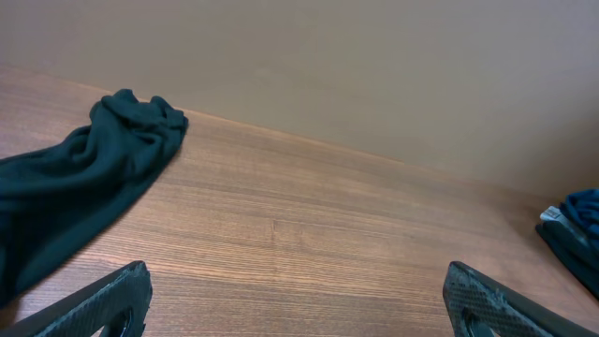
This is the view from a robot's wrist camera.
1. left or right of the gripper, the black garment at pixel x=73, y=183?
left
2. How far forward along the gripper's pointing direction does the black garment at pixel x=73, y=183 sit relative to the gripper's fingertips? Give it in mm. A rough figure will do. Digits only.
172
